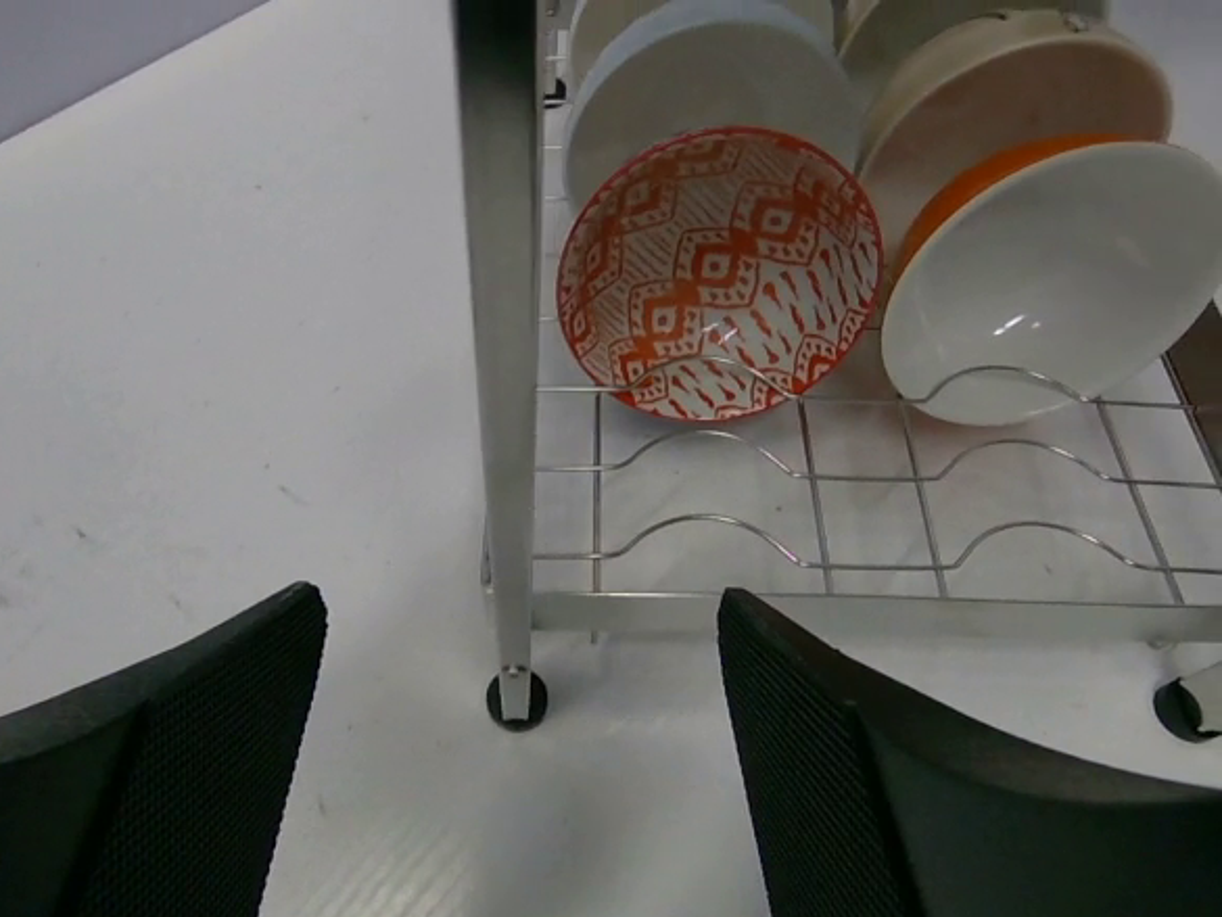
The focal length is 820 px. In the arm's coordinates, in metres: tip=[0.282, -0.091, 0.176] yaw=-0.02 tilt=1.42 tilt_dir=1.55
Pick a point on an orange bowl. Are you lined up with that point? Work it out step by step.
Orange bowl: pixel (978, 178)
Going straight down, the gripper lands at: (536, 796)
Offset right in the picture ≈ 0.152 m
Offset up in the picture ≈ 0.179 m
Picture right, in the arm's axes = (cos(yaw), sin(yaw)) = (cos(-0.02), sin(-0.02)) = (1.000, -0.020)
Picture up, in the arm's axes = (-sin(yaw), cos(yaw)) = (0.020, 1.000)
Move = offset right · picture right + offset up · picture up = 0.152 · (1.000, -0.020) + 0.179 · (0.020, 1.000) = (0.156, 0.176) m
New position = tip + move = (0.282, -0.091) + (0.156, 0.176) = (0.438, 0.085) m
Distance to move = √(0.156² + 0.176²) = 0.235 m
Lined up (within 0.02 m)? 0.235 ≥ 0.02, so no
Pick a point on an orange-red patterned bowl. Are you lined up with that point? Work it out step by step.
Orange-red patterned bowl: pixel (732, 249)
Going straight down, the gripper lands at: (536, 796)
Offset right in the picture ≈ 0.071 m
Offset up in the picture ≈ 0.171 m
Picture right, in the arm's axes = (cos(yaw), sin(yaw)) = (cos(-0.02), sin(-0.02)) = (1.000, -0.020)
Picture up, in the arm's axes = (-sin(yaw), cos(yaw)) = (0.020, 1.000)
Move = offset right · picture right + offset up · picture up = 0.071 · (1.000, -0.020) + 0.171 · (0.020, 1.000) = (0.074, 0.170) m
New position = tip + move = (0.282, -0.091) + (0.074, 0.170) = (0.356, 0.079) m
Distance to move = √(0.074² + 0.170²) = 0.185 m
Lined up (within 0.02 m)? 0.185 ≥ 0.02, so no
